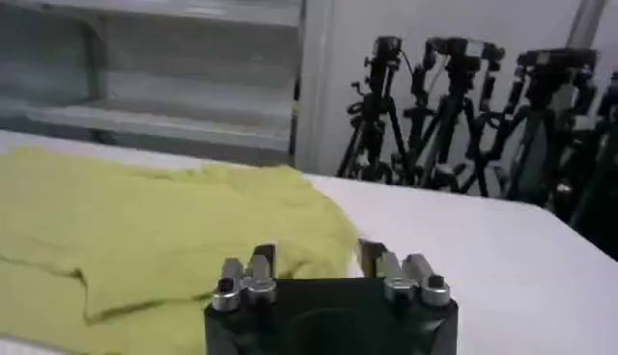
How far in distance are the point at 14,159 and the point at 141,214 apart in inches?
11.09

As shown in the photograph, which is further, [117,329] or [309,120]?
[309,120]

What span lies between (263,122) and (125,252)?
113.5 centimetres

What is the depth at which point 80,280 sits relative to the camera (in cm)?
24.8

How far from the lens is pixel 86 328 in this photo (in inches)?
8.06

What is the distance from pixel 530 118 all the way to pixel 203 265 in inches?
46.01

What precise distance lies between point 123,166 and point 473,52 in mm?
1058

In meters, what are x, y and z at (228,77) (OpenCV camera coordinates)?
(-0.350, -0.440, 1.324)

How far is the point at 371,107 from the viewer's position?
100.8cm

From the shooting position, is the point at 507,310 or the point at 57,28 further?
the point at 57,28

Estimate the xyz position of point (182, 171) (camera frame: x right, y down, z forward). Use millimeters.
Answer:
(-198, -19, 488)

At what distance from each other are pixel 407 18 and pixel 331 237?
4.346 ft

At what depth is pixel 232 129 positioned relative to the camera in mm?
1039

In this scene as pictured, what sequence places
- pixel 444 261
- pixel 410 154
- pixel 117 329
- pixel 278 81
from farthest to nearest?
pixel 278 81 → pixel 410 154 → pixel 444 261 → pixel 117 329

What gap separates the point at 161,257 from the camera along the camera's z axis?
0.282m

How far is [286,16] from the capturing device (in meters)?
0.920

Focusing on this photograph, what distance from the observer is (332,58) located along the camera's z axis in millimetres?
1411

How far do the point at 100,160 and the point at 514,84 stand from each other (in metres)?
1.343

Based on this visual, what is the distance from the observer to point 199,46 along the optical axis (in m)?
1.294

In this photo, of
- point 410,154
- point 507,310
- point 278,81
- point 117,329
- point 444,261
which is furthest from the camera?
point 278,81

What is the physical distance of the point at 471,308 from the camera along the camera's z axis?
255 millimetres

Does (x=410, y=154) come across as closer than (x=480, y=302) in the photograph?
No

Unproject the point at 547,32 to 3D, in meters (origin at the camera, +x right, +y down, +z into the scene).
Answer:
(0.995, -0.643, 1.343)
